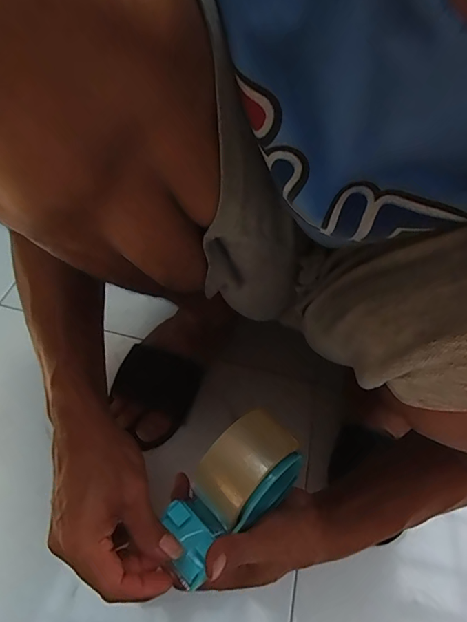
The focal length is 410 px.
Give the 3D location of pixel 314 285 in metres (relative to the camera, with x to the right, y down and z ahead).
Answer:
(0.078, -0.024, 0.391)

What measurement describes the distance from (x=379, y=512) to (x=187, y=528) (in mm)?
174

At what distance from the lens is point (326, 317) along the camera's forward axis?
0.352 meters

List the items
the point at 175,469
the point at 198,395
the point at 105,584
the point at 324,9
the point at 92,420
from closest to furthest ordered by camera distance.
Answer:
1. the point at 324,9
2. the point at 105,584
3. the point at 92,420
4. the point at 175,469
5. the point at 198,395

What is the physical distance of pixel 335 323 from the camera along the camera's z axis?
325 millimetres

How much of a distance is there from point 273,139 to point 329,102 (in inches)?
1.18

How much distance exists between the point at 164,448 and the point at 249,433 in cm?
19.8

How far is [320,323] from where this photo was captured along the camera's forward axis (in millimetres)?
372

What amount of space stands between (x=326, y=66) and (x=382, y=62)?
0.97 inches

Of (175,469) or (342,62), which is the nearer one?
(342,62)

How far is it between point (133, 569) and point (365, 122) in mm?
352

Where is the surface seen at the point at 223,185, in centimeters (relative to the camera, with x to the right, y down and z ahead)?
(-0.5, -6.8, 21.9)

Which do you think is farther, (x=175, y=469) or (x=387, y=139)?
(x=175, y=469)

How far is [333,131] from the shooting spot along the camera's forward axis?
0.198 meters

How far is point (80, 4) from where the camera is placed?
130 mm

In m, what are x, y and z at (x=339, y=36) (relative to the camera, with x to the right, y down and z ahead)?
(0.045, -0.117, 0.172)

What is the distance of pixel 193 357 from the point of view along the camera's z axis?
553mm

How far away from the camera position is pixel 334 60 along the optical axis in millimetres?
178

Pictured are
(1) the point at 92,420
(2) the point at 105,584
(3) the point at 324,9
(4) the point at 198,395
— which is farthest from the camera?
(4) the point at 198,395

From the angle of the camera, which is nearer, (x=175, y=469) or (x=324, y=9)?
(x=324, y=9)

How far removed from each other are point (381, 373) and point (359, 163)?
11.0 centimetres

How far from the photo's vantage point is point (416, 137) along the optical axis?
0.194 m

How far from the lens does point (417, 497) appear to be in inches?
14.38
